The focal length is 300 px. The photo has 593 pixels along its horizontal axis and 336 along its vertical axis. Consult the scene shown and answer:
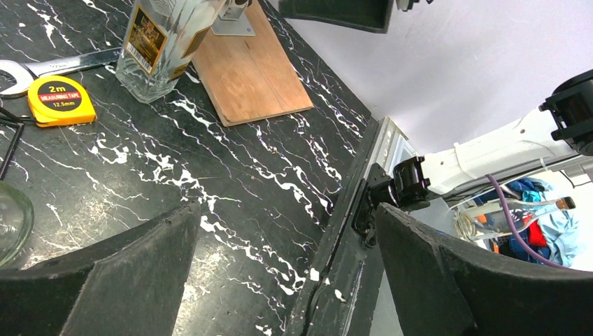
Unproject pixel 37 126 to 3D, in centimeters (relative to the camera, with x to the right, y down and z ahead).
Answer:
(-28.2, -5.0, 33.2)

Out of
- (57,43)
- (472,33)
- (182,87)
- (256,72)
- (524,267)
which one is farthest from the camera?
(472,33)

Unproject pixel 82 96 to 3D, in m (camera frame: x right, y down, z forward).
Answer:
(-0.247, -0.087, 0.353)

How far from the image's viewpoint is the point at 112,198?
351 millimetres

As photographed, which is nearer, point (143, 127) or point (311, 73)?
point (143, 127)

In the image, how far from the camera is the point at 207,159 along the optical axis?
448 millimetres

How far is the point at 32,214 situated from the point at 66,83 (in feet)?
0.502

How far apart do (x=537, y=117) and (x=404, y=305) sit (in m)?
0.436

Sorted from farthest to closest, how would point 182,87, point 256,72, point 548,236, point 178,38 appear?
point 548,236 > point 256,72 > point 182,87 > point 178,38

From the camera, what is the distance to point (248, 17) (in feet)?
1.999

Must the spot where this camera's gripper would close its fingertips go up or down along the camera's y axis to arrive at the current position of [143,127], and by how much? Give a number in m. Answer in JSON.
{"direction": "up", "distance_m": 0.076}

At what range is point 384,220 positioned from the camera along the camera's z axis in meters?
0.136

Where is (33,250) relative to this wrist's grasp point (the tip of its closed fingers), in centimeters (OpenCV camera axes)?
(-24.9, 6.0, 14.3)

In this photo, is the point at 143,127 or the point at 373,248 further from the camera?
the point at 373,248

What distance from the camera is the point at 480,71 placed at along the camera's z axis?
0.650m

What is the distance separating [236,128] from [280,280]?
251 millimetres

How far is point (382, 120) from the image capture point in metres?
0.828

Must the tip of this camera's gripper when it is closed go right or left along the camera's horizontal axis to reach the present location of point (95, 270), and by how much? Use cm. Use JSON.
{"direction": "left", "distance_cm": 4.4}

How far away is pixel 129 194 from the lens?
0.365 m

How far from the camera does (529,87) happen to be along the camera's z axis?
2.085 feet

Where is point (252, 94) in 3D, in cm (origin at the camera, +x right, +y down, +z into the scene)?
(-6.9, -13.4, 53.4)

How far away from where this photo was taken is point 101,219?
33.7cm

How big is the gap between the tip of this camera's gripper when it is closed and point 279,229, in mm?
339

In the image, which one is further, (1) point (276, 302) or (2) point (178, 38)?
(1) point (276, 302)

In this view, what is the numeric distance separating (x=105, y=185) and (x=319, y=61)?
0.557 m

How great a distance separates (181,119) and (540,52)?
0.687 meters

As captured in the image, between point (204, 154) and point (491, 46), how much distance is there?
60.8cm
